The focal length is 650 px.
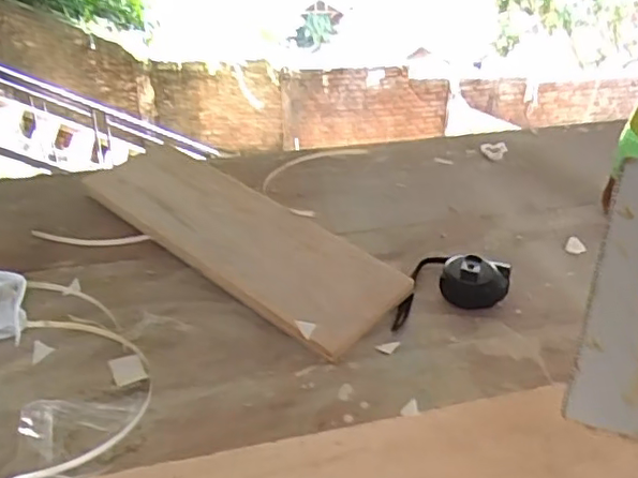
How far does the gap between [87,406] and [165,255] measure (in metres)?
0.219

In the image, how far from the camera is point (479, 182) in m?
0.850

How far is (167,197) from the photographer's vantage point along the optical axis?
796 millimetres

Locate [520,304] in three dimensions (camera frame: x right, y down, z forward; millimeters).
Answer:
(208, 68, 667)

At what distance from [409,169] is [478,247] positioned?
6.59 inches

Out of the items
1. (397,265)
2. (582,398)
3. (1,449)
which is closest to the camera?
(582,398)

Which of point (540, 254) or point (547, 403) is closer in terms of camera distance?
point (547, 403)

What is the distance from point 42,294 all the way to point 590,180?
2.243 ft

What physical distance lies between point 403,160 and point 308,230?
0.732 feet

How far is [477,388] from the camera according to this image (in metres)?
0.569

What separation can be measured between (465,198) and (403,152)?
12.4 centimetres

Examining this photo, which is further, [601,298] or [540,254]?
[540,254]

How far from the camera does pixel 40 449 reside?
513 millimetres

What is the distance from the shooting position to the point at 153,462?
1.683ft

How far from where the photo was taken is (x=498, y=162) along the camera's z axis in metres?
0.889

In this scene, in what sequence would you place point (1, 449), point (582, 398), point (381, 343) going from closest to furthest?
point (582, 398), point (1, 449), point (381, 343)

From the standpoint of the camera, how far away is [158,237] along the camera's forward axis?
2.435ft

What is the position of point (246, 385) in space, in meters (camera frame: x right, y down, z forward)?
(-0.065, 0.131, 0.579)

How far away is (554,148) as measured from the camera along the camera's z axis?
923 millimetres

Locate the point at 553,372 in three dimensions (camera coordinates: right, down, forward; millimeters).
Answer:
(213, 121, 587)

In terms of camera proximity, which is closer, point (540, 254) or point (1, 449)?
point (1, 449)

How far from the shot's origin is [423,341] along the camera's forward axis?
0.622 m

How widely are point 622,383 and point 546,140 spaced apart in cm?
67.7
